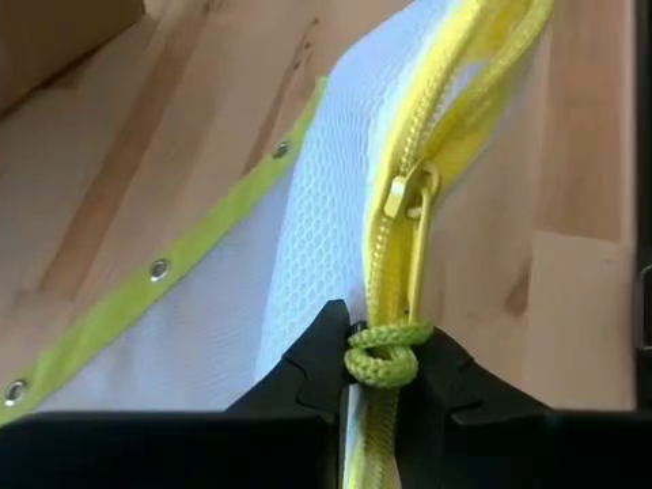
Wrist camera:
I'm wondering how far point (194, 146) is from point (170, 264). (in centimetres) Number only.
9.3

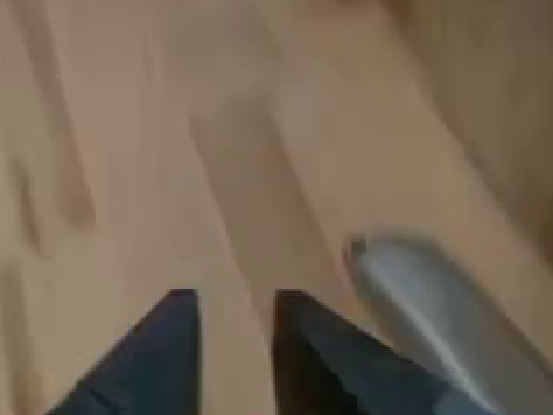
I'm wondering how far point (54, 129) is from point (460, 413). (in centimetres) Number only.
25.8

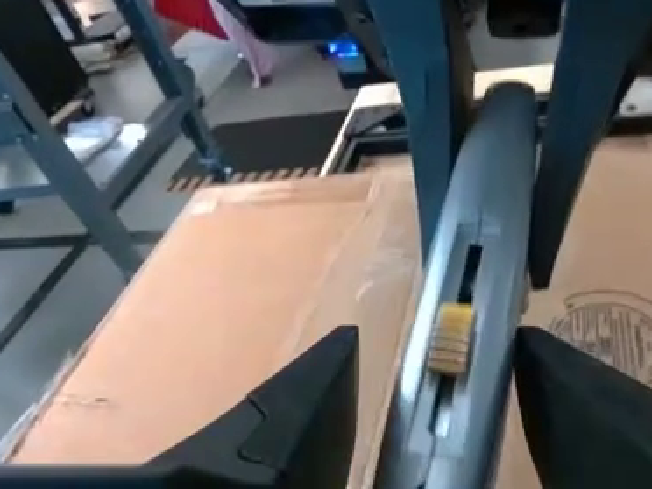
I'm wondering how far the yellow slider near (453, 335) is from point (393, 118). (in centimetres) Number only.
59.4

